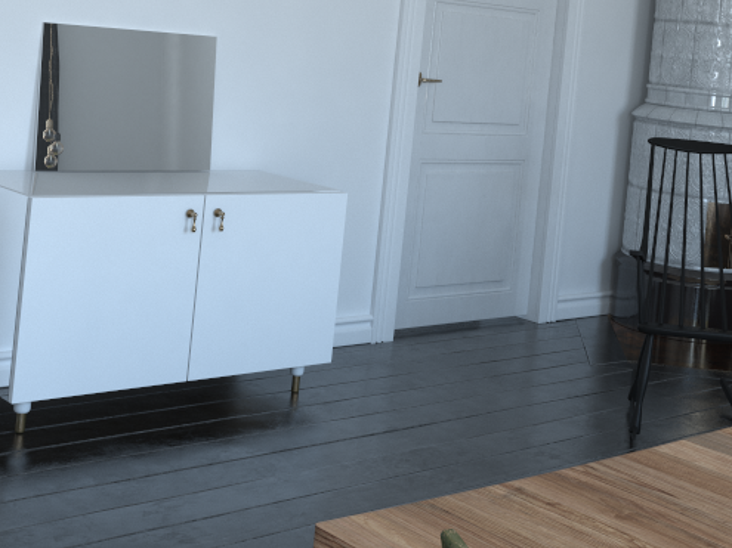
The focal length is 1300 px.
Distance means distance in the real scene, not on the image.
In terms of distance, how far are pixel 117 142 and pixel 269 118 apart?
0.69m

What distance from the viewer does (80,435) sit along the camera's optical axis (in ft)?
13.8

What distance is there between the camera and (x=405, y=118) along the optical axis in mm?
5529

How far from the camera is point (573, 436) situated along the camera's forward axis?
4612 mm

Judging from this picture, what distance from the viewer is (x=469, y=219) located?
19.7 feet

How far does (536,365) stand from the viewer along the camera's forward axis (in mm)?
5529

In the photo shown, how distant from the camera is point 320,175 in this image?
533cm

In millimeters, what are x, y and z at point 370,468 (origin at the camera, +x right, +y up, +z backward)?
(18, -576, -4124)

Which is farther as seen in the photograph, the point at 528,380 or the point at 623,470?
the point at 528,380

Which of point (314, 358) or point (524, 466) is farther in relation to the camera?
point (314, 358)

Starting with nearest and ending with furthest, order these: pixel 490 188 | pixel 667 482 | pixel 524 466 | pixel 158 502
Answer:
pixel 667 482, pixel 158 502, pixel 524 466, pixel 490 188

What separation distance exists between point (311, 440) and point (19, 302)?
1.01 metres

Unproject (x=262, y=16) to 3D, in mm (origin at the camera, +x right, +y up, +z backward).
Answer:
(-405, 987, -4989)

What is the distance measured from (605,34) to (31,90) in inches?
118

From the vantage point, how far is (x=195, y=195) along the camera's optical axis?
4305 mm

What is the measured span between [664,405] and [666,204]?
140 centimetres

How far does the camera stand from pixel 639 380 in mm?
4585

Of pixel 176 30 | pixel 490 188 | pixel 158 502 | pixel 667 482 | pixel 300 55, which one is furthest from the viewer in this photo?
pixel 490 188

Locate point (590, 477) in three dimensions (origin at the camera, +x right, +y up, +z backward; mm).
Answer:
(326, -290, -1952)

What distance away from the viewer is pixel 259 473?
158 inches

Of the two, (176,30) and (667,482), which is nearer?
(667,482)

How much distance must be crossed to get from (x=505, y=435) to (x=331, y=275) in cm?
82

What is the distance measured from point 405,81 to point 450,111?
0.38 metres
